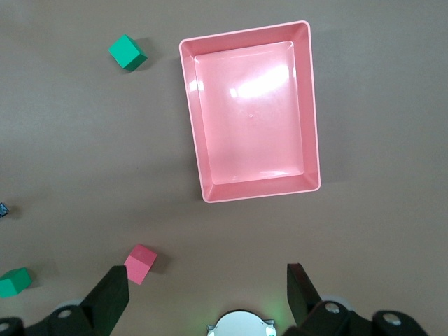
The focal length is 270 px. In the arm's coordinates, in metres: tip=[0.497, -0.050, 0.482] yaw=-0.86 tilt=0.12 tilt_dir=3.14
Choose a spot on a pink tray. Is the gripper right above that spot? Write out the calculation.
Pink tray: pixel (313, 111)
Where the gripper would land: (235, 151)
Error right in the image ~ 0.153 m
Error up in the image ~ 0.092 m
Image right, in the arm's axes = (cos(yaw), sin(yaw)) = (cos(-0.86), sin(-0.86)) = (0.652, -0.758)
Image up, in the arm's axes = (-sin(yaw), cos(yaw)) = (0.758, 0.652)
Move = error right * image right + error up * image up = 0.153 * (0.652, -0.758) + 0.092 * (0.758, 0.652) = (0.169, -0.056) m
New position = tip + move = (0.497, -0.050) + (0.169, -0.056) = (0.666, -0.106) m
Distance to move = sqrt(0.169**2 + (-0.056)**2) = 0.178 m
Lined up (within 0.02 m)? 0.178 >= 0.02, so no
